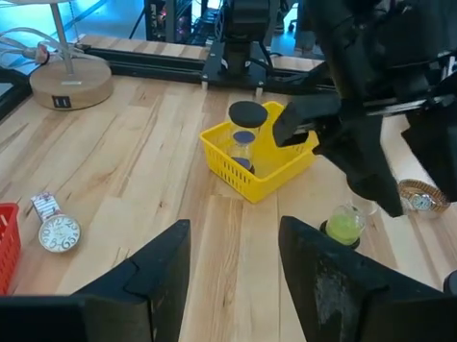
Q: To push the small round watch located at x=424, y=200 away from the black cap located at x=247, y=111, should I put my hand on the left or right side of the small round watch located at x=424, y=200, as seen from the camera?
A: left
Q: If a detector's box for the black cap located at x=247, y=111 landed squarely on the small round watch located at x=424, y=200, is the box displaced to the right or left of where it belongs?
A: right
